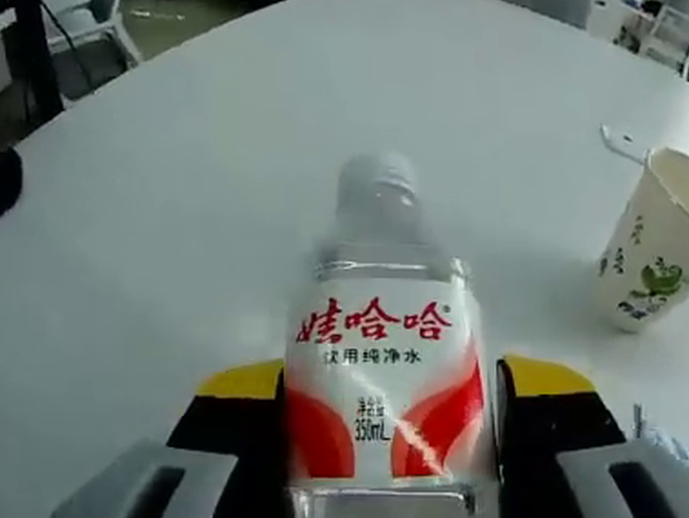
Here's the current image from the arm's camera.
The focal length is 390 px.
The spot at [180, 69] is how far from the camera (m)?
0.304 m
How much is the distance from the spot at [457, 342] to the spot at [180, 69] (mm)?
343 mm
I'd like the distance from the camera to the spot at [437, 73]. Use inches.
13.4 in
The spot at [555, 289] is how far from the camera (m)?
0.183 m
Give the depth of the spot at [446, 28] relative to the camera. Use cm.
45.0 cm
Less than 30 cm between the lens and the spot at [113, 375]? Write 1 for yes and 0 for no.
1
